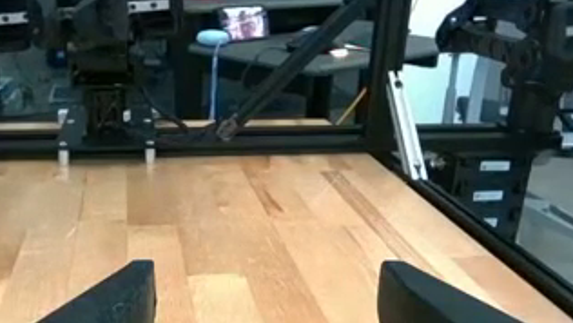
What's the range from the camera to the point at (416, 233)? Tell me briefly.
Looks like 59.6 cm.
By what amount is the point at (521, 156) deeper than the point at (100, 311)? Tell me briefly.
Around 76.8 cm, I think.
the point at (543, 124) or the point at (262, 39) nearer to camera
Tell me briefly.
It's the point at (543, 124).
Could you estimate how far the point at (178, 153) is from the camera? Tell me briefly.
77.2 cm, roughly.
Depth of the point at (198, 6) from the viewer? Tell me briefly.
The depth is 130.8 cm.
